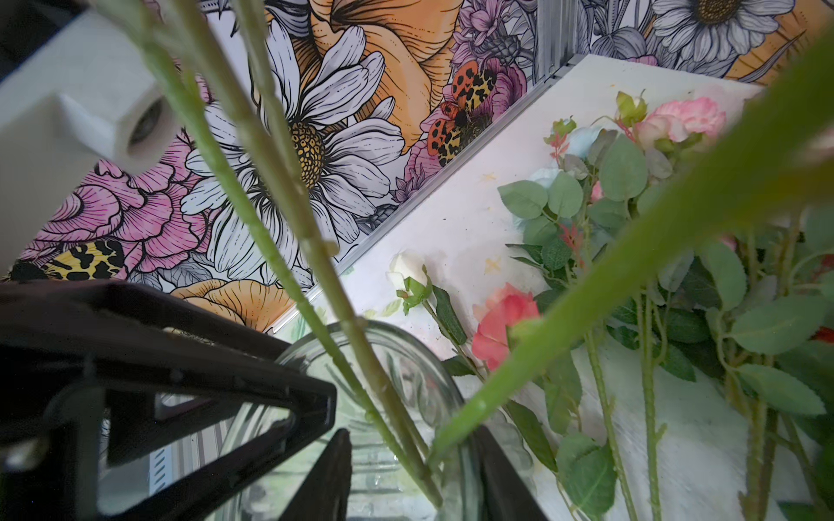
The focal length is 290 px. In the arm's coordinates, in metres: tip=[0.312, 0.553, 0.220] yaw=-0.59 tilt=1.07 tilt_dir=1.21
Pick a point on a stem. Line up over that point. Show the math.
Stem: pixel (612, 438)
Where the gripper would land: (500, 458)
Gap right in the image ≈ 0.087 m
Gap up in the image ≈ 0.011 m
Image right, in the arm's axes = (cos(yaw), sin(yaw)) = (cos(-0.59), sin(-0.59)) = (0.831, -0.556)
Image up, in the arm's axes = (-sin(yaw), cos(yaw)) = (0.556, 0.831)
Move = gap right × image right + gap up × image up = 0.087 × (0.831, -0.556) + 0.011 × (0.556, 0.831) = (0.078, -0.039) m
New position = tip + move = (0.312, 0.553) + (0.078, -0.039) = (0.390, 0.514) m
Length of the move = √(0.078² + (-0.039)²) = 0.087 m
Lined up before moving (within 0.02 m)? 0.087 ≥ 0.02, so no
